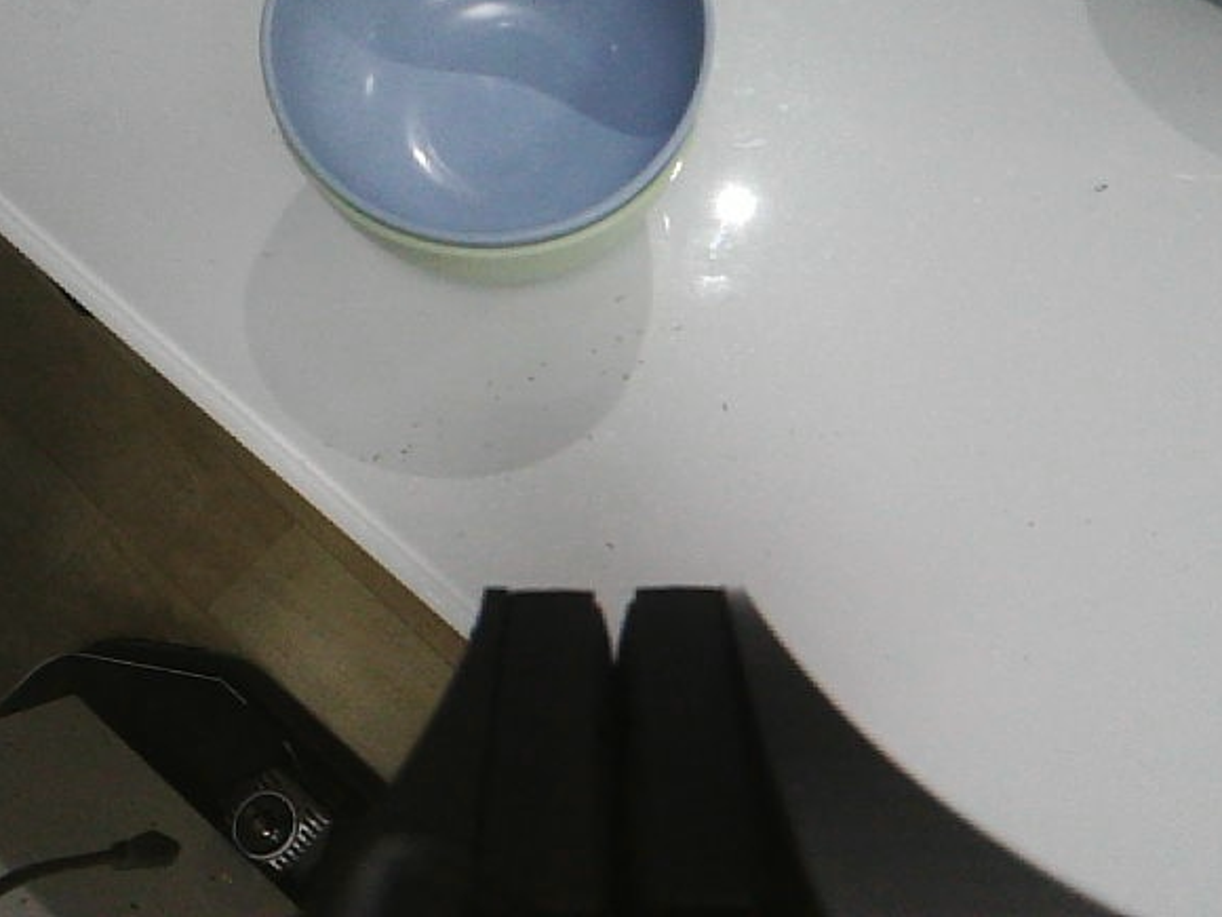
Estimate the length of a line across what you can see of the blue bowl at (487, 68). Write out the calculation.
Real size ≈ 13.0 cm
Edges: (266, 77), (702, 77)
Size in the image = 702 - 266 = 436 px
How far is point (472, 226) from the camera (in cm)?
34.7
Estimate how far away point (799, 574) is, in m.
0.327
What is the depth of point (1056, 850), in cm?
29.8
